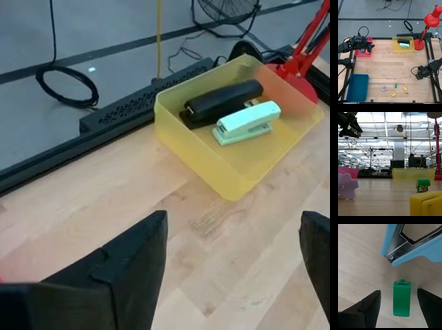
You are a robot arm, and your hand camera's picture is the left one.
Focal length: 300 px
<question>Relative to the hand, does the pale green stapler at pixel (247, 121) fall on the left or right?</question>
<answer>right</answer>
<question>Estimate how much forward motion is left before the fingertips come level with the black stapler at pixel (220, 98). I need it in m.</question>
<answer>0.402</answer>
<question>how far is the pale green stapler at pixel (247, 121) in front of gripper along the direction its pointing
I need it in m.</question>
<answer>0.384</answer>
